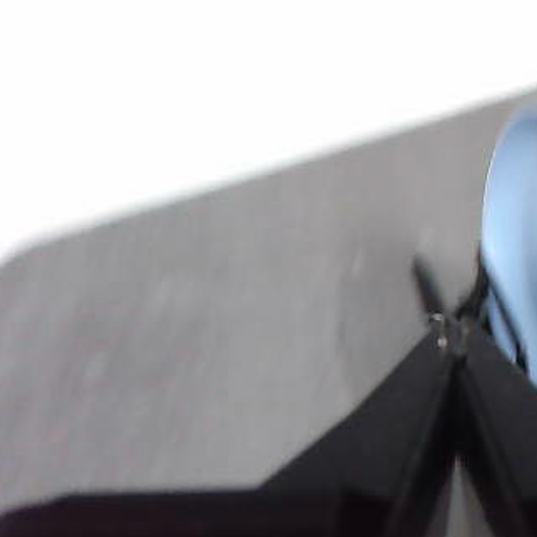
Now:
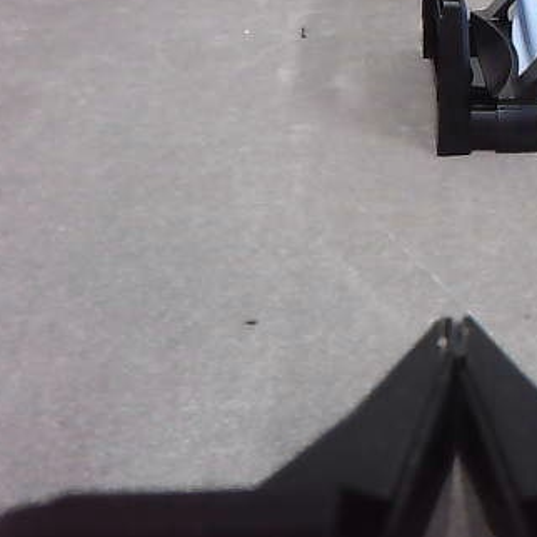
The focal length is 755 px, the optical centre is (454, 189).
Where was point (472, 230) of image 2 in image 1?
hidden
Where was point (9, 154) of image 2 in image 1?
hidden
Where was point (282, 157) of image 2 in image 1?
hidden
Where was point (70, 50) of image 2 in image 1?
[188, 414]
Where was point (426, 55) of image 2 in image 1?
hidden
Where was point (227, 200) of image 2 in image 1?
hidden
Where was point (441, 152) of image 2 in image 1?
hidden
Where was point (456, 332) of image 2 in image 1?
on the gripper
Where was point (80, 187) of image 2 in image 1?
out of view
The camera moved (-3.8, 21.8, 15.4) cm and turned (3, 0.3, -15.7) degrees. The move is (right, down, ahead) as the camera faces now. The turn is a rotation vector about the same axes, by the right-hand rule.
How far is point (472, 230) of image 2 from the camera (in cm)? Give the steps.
Match in image 1: hidden, so can't triangulate
Estimated depth: about 31.5 cm
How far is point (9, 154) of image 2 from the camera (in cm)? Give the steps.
Match in image 1: hidden, so can't triangulate
Estimated depth: about 34.1 cm
